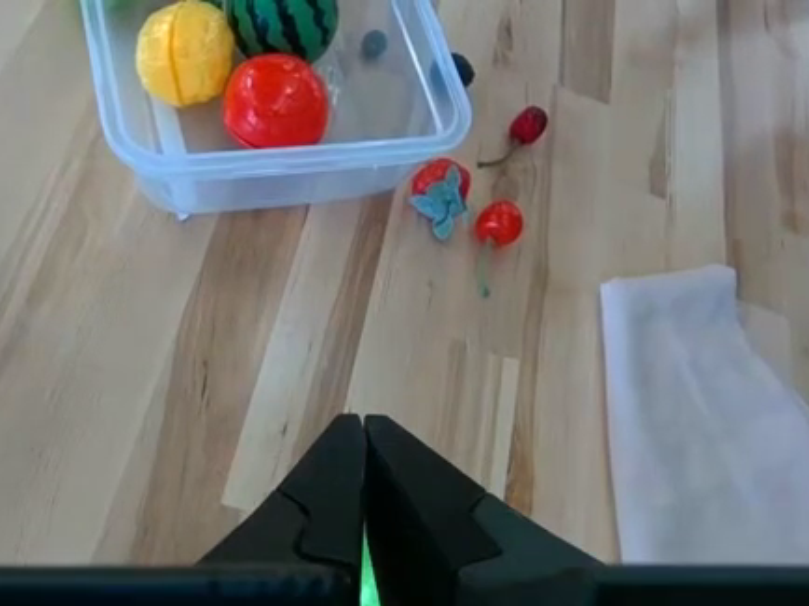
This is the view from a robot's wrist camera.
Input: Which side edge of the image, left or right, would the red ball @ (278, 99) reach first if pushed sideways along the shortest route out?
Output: left
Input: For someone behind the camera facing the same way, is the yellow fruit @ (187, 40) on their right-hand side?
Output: no
